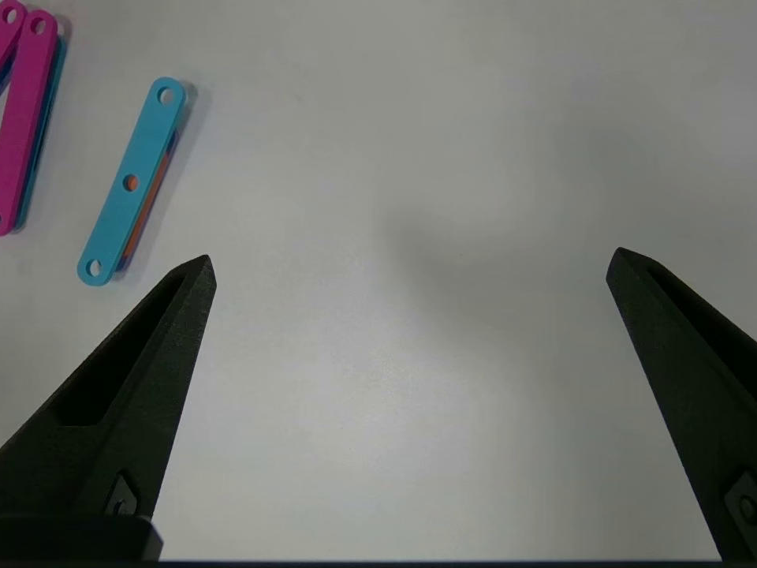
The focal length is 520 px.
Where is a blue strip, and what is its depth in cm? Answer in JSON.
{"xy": [159, 115], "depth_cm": 27.1}
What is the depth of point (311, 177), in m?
0.269
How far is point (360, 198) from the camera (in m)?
0.264
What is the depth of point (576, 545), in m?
0.242
